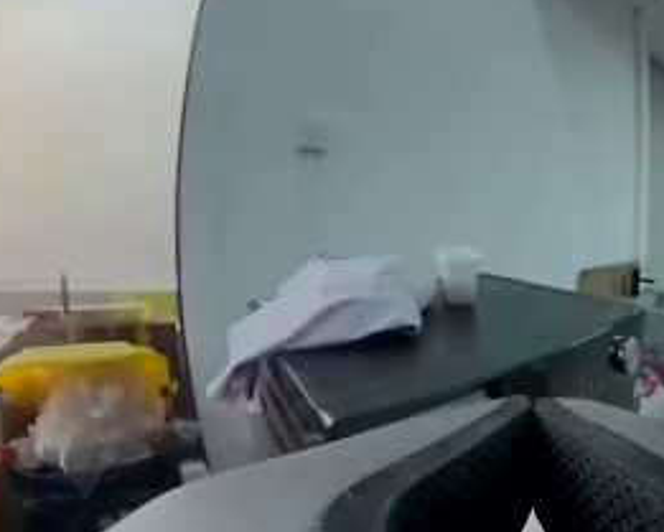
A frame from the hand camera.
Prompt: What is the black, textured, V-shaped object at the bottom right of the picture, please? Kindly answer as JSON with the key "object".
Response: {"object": "gripper fingers"}

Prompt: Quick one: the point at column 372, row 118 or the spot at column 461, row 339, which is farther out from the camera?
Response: point at column 372, row 118

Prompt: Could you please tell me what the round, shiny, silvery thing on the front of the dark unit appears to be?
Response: It appears to be a knob or dial.

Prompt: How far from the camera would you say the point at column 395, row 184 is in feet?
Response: 4.3

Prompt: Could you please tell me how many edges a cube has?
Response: A cube has 12 edges.

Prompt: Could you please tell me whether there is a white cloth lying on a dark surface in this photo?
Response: Yes, a white cloth is lying on a dark surface.

